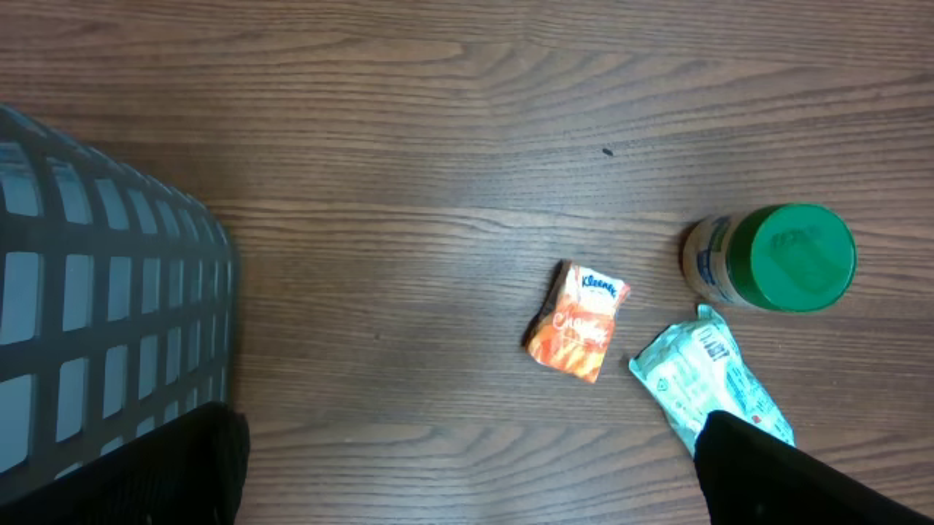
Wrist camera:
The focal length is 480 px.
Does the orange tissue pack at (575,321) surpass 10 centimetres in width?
No
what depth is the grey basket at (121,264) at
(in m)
Close to 0.193 metres.
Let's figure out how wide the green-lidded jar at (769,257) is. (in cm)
My estimate is 6.2 centimetres.
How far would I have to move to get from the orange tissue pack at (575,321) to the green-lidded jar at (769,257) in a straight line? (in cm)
~12.2 centimetres
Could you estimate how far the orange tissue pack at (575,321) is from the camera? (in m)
Its depth is about 0.325 metres.
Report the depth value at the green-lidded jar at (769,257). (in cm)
Roughly 27.6 centimetres from the viewpoint.
